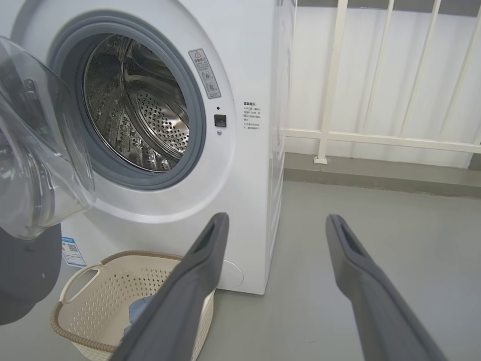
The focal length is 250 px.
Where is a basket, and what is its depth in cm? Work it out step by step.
Pixel: (90, 317)
Opposite edges: (72, 342), (138, 251)
Size in pixels = sqrt((138 - 72)**2 + (342 - 251)**2) = 112 px
Physical size ~ 21.7 cm
Depth = focal length * physical size / size in pixels = 250 * 21.7 / 112 = 48.4 cm
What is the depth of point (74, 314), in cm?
47.4
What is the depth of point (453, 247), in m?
0.812
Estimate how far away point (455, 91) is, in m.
1.028
